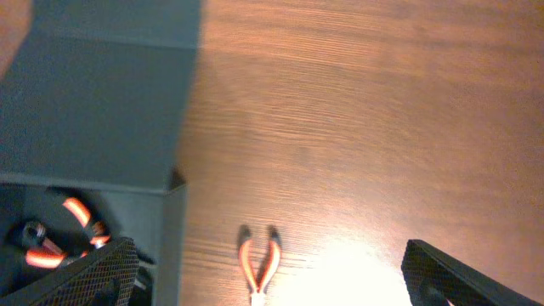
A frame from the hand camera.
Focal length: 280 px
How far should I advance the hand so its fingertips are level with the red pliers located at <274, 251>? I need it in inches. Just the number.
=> 7.6
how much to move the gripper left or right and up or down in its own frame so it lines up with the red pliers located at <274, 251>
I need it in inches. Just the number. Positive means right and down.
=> 0.2, 7.4
